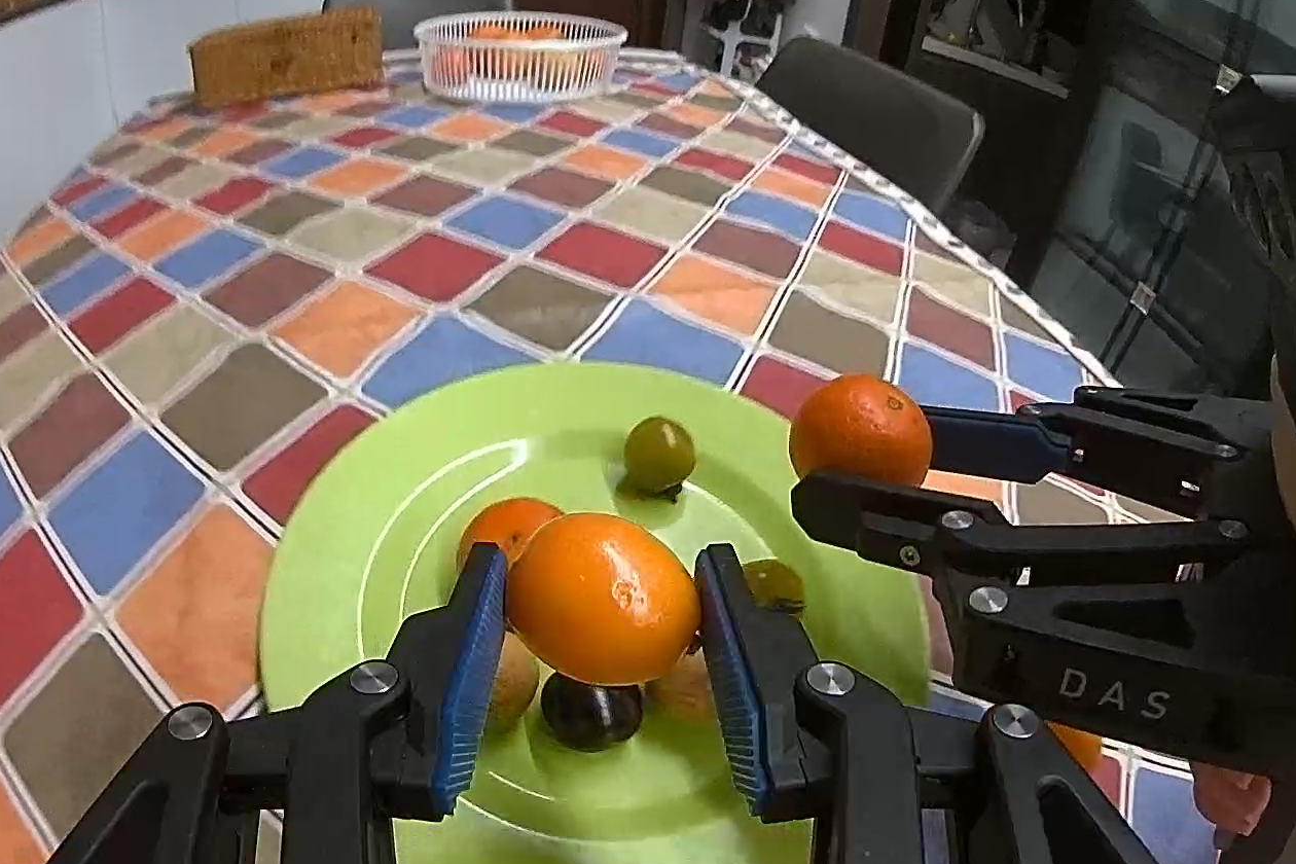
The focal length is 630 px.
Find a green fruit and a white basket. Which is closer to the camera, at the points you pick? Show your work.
Green fruit: at (660, 454), depth ≈ 23.4 cm
White basket: at (522, 56), depth ≈ 64.6 cm
Compare the depths: 23.4 < 64.6
Closer: green fruit
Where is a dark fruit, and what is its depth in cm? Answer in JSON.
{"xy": [590, 713], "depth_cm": 15.8}
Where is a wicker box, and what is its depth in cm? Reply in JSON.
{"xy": [287, 52], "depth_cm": 63.5}
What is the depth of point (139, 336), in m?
0.298
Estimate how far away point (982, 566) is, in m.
0.100
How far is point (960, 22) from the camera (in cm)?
206.5
